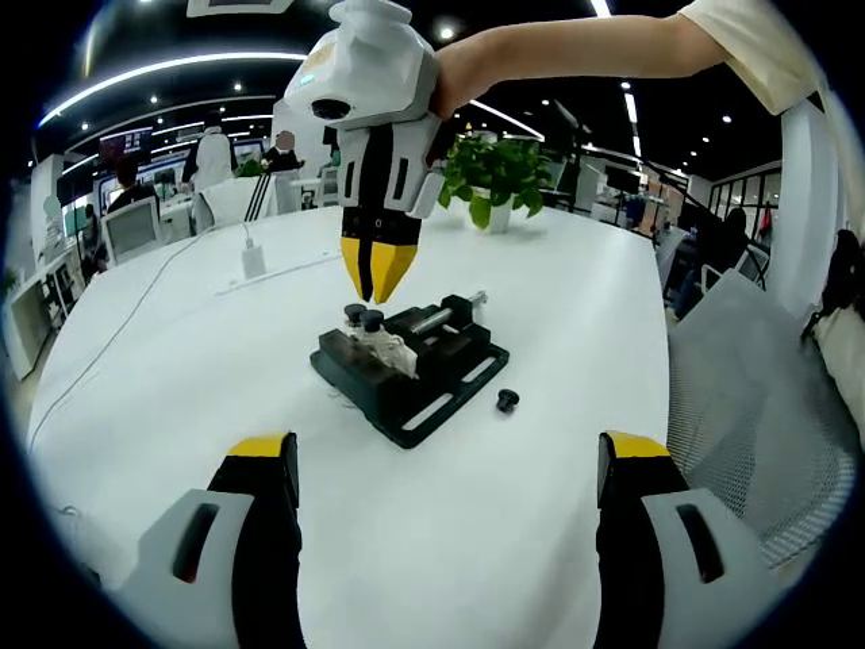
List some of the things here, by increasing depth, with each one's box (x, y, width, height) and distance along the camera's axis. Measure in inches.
black screw: [361, 310, 23, 23]; 8.3 in
black screw: [345, 304, 23, 23]; 8.6 in
black screw: [496, 389, 23, 25]; 8.6 in
black bench vise: [311, 293, 199, 156]; 10.0 in
green potted plant: [439, 138, 112, 96]; 27.5 in
white office chair: [272, 170, 28, 44]; 39.4 in
green potted plant: [235, 160, 30, 18]; 85.4 in
white office chair: [316, 168, 23, 39]; 106.6 in
computer monitor: [323, 126, 15, 21]; 119.6 in
computer monitor: [232, 141, 32, 25]; 151.1 in
computer monitor: [606, 165, 35, 28]; 152.4 in

